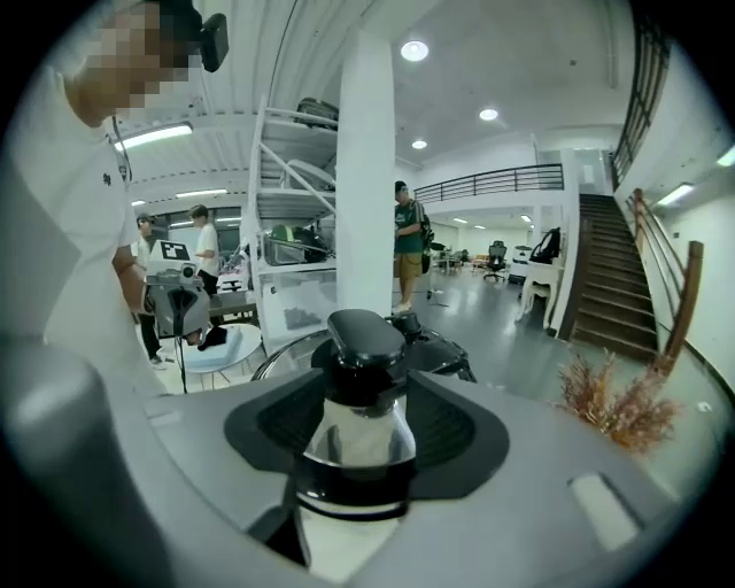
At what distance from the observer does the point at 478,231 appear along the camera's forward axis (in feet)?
21.146

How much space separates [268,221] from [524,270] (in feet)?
18.231

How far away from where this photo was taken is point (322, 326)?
1.138 meters

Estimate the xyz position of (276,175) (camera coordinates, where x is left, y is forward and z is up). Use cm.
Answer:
(90.6, 141.7, 112.1)

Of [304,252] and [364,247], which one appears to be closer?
[364,247]

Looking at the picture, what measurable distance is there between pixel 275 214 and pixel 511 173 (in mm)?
6687

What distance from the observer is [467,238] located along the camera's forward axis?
674.6 centimetres

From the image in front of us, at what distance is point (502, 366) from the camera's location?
1125mm

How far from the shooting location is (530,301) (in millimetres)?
1826

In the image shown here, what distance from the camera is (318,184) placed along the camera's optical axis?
101.2cm

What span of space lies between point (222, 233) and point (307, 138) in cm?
580.6

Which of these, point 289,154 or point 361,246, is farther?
point 289,154

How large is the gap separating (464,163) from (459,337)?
667.1 cm

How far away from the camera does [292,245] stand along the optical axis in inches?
36.73

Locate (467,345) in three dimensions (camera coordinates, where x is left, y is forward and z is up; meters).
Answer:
(-0.956, 1.486, -0.541)

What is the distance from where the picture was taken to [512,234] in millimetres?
5347

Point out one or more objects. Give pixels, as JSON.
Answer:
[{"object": "handle", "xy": [365, 337]}]
